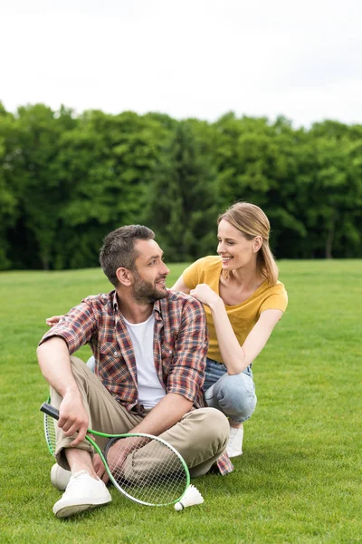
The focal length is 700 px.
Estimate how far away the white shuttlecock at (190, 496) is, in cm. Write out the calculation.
Opposite edges: (194, 486), (175, 511)
Actual span ~ 18.1 cm
Apparent span = sqrt((194 - 175)**2 + (511 - 486)**2) = 31 px
Depth = focal length * actual span / apparent span = 700 * 18.1 / 31 = 408.7 cm
